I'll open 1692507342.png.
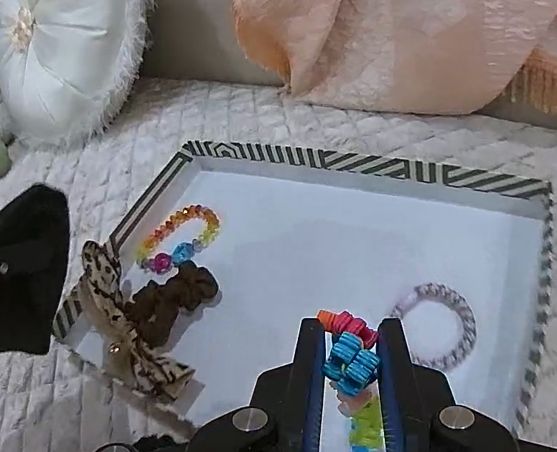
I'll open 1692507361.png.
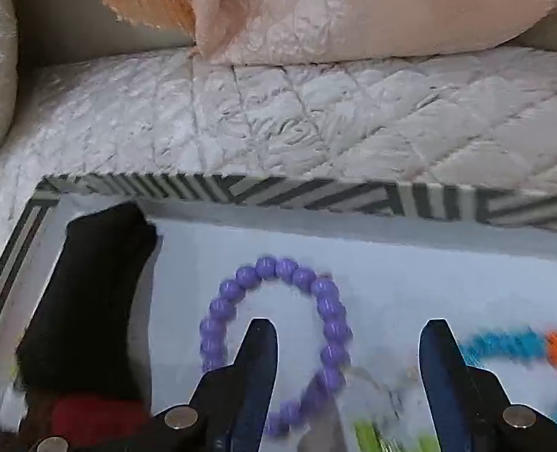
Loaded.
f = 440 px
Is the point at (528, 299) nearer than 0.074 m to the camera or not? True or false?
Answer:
false
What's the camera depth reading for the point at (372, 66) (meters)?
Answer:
0.236 m
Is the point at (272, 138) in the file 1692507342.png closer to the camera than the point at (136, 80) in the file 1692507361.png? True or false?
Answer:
false
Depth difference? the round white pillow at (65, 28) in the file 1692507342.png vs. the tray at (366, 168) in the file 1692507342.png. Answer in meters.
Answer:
0.151 m
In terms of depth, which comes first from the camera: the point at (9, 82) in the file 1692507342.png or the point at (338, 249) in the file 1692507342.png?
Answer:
the point at (338, 249) in the file 1692507342.png
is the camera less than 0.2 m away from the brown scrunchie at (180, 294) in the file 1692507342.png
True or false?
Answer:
false
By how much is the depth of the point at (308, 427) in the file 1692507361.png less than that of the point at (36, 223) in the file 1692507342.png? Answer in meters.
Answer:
0.087 m
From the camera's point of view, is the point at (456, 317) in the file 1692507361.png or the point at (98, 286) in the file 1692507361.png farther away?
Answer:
the point at (98, 286) in the file 1692507361.png
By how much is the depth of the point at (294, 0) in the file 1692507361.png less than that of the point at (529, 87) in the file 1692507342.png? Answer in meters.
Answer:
0.088 m
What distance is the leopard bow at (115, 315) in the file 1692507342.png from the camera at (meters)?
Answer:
0.317 m
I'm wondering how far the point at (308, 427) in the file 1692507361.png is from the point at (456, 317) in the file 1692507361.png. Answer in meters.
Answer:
0.066 m
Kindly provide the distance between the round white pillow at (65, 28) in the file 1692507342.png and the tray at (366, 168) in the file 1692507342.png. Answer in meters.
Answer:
0.440 m
